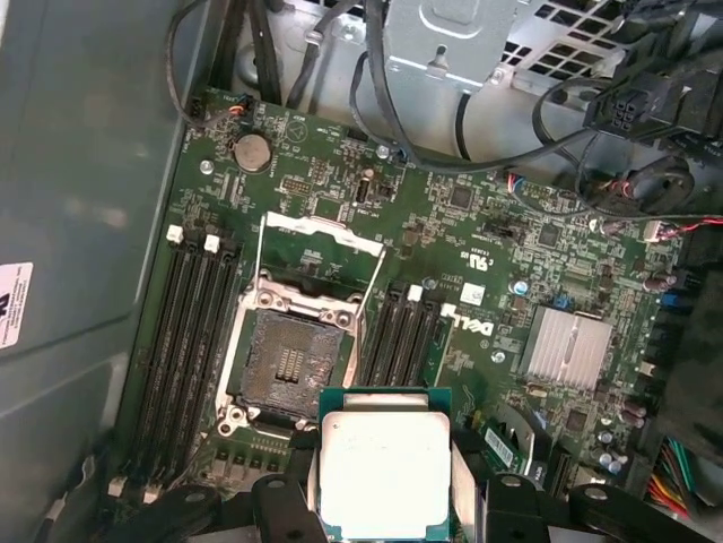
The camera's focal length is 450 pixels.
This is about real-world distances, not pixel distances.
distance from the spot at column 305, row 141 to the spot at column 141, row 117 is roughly 9 cm
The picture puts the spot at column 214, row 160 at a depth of 26 cm.
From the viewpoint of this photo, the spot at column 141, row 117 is 21 cm away.
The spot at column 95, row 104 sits 17 cm from the camera.
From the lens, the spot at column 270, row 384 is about 27 cm away.
